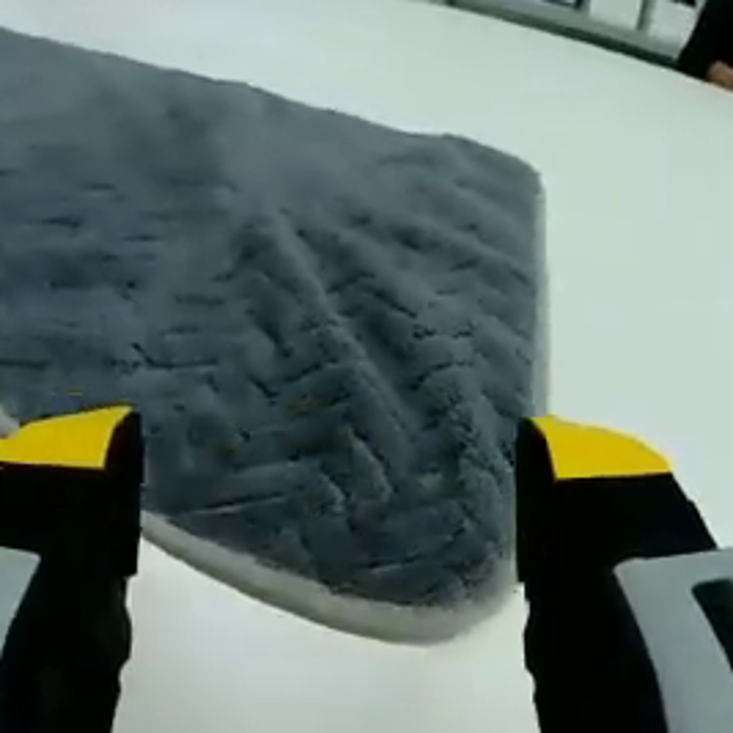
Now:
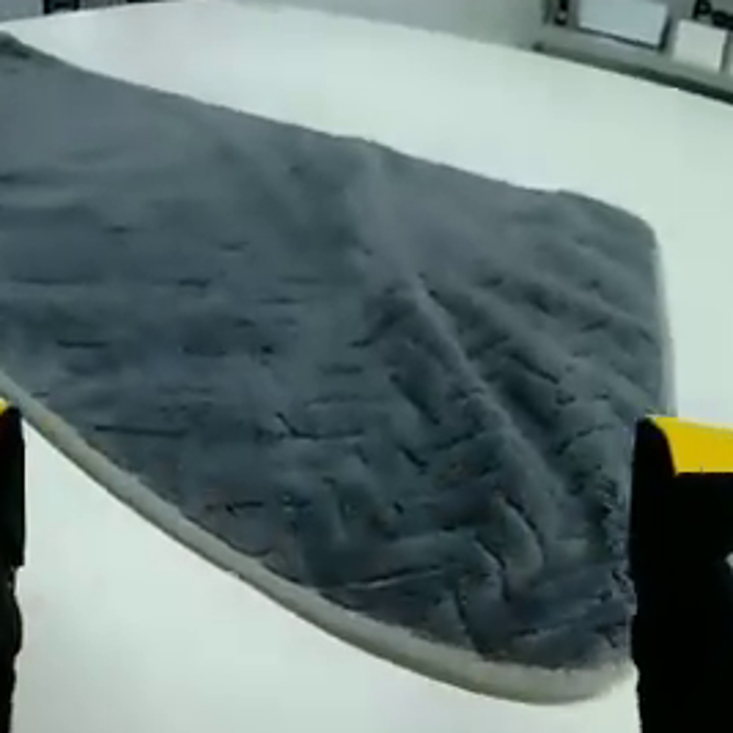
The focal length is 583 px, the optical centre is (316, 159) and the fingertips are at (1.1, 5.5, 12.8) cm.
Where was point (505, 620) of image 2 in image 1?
[351, 551]
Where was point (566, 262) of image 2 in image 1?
[444, 204]
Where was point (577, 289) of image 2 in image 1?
[454, 231]
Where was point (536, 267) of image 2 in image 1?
[411, 208]
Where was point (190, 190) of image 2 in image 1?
[70, 135]
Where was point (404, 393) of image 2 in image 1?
[259, 326]
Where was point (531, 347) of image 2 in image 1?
[395, 284]
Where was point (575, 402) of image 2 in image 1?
[433, 336]
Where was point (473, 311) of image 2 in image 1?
[339, 249]
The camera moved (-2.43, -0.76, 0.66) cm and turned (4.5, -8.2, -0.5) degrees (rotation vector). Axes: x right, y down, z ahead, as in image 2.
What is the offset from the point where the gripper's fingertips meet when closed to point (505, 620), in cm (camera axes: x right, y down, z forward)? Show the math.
Match in image 1: (351, 551)
Lens distortion: too large to triangulate
Estimated depth: about 11.3 cm
Right of the camera: about 5.0 cm
Down from the camera: about 12.3 cm
Offset = (right, down, depth) - fingertips = (5.0, 12.3, 11.3) - (1.1, 5.5, 12.8) = (3.9, 6.8, -1.5) cm
Between the fingers? no
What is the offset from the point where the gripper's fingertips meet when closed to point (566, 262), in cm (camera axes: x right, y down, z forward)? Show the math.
Match in image 1: (444, 204)
Lens distortion: too large to triangulate
Estimated depth: about 29.7 cm
Right of the camera: about 13.8 cm
Down from the camera: about 5.7 cm
Offset = (right, down, depth) - fingertips = (13.8, 5.7, 29.7) - (1.1, 5.5, 12.8) = (12.7, 0.2, 16.9) cm
Between the fingers? no
